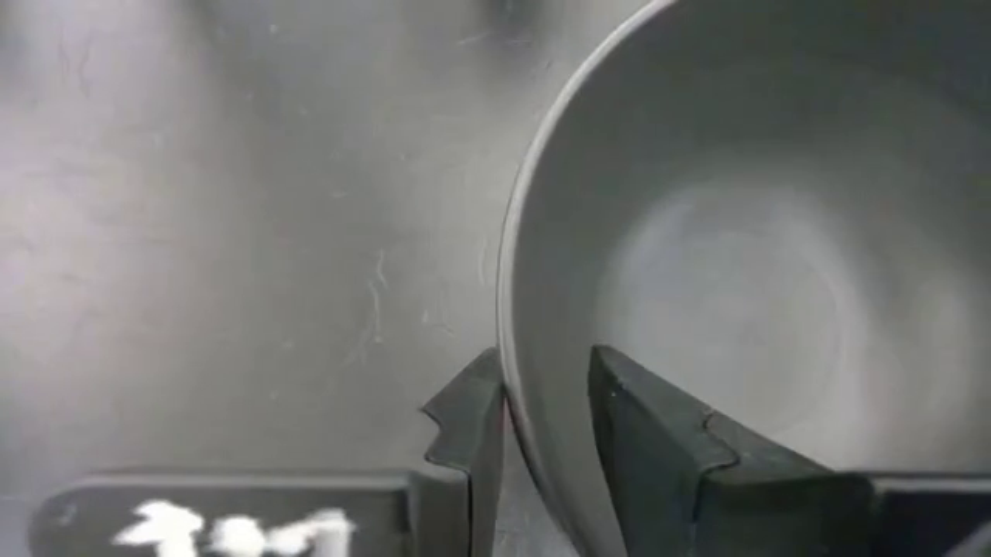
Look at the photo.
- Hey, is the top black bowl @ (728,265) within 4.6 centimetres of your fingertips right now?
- no
